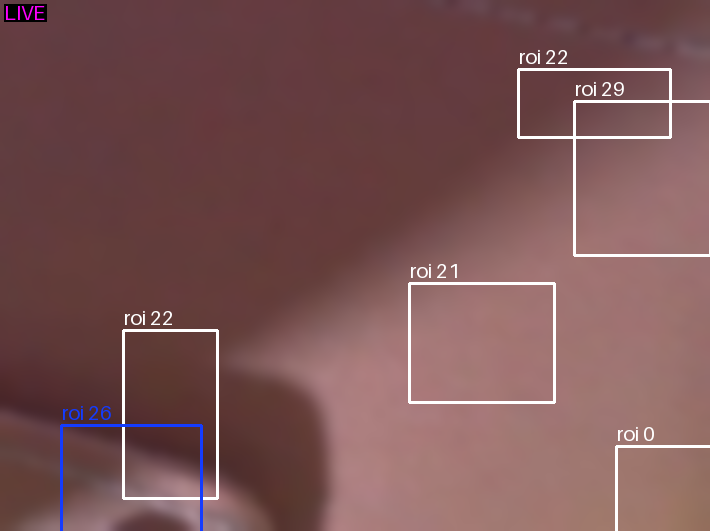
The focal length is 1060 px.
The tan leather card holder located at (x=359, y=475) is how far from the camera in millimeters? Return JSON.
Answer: {"estimate_mm": 82}
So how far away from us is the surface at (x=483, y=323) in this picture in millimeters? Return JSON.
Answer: {"estimate_mm": 77}
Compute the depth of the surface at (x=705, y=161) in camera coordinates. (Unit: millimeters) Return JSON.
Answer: {"estimate_mm": 72}
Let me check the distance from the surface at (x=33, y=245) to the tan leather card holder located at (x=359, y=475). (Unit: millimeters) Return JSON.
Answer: {"estimate_mm": 30}
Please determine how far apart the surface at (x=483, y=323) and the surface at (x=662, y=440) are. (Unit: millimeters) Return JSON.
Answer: {"estimate_mm": 16}
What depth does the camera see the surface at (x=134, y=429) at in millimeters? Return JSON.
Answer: {"estimate_mm": 82}
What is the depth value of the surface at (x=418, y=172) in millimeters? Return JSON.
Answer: {"estimate_mm": 73}
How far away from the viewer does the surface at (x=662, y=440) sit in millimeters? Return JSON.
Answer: {"estimate_mm": 79}
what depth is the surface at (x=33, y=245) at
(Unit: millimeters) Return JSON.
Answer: {"estimate_mm": 77}
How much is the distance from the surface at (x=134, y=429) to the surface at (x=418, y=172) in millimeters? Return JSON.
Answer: {"estimate_mm": 30}
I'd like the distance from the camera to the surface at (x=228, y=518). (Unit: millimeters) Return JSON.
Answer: {"estimate_mm": 81}
